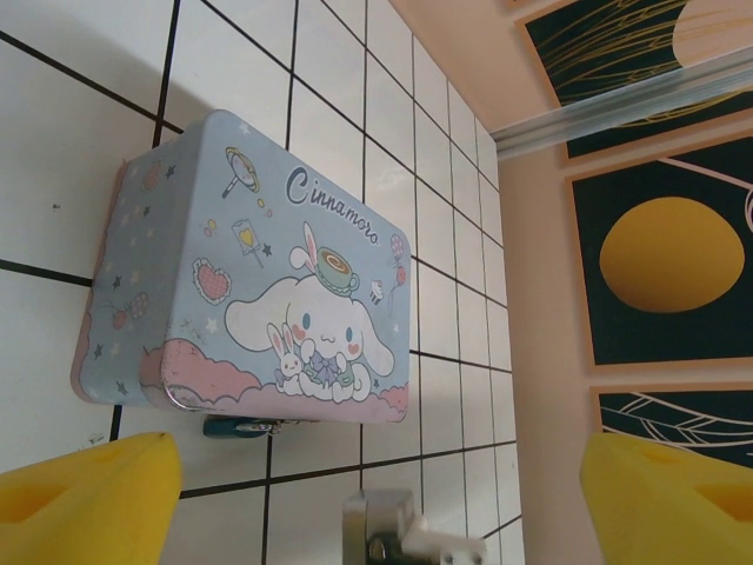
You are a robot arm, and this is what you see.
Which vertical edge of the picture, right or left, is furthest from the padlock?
right

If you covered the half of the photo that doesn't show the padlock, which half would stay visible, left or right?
left

